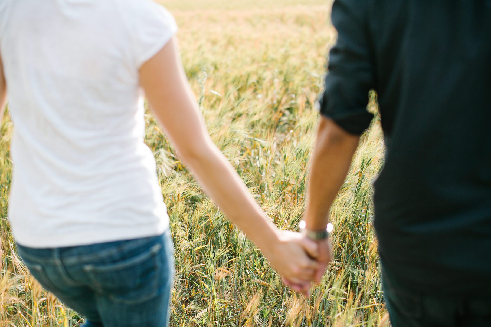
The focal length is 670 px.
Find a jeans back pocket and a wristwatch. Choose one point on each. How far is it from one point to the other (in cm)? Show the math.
Jeans back pocket: at (128, 277), depth ≈ 119.6 cm
Wristwatch: at (316, 233), depth ≈ 142.6 cm
Offset across the image ≈ 36.4 cm
Depth offset = 142.6 - 119.6 = 23.0 cm
Distance = √(offset across the image² + depth offset²) = √(36.4² + 23.0²) = 43.1 cm
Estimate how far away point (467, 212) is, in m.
1.134
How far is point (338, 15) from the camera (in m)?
1.190
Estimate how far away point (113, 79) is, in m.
1.126
